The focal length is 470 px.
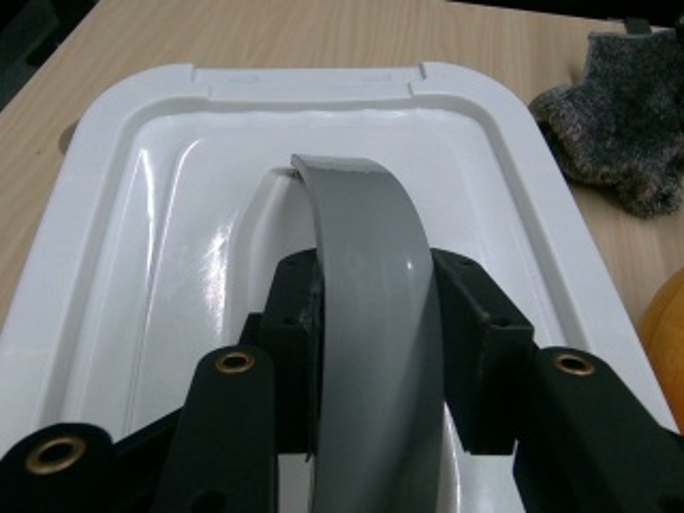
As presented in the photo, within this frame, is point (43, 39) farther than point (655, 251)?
Yes

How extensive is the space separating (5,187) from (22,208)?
0.03m

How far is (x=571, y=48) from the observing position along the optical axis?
16.61 inches

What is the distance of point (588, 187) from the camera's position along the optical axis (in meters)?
0.33

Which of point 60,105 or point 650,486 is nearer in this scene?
point 650,486

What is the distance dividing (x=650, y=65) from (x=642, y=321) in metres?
0.23

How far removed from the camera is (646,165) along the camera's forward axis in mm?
285

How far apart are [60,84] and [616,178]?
1.410ft

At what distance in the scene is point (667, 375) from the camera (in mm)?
197

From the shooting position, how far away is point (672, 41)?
34.6cm

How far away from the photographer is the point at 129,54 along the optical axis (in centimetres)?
40.6

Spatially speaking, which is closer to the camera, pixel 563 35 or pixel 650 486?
pixel 650 486

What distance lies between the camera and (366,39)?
0.42m

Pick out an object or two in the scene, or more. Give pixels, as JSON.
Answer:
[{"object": "grey handle", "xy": [366, 289]}]

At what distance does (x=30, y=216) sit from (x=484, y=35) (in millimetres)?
403

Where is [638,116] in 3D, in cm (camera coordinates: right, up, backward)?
(20.7, 9.8, -32.6)

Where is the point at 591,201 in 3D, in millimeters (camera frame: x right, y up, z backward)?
(173, 38, -325)

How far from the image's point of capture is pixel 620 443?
0.188 feet
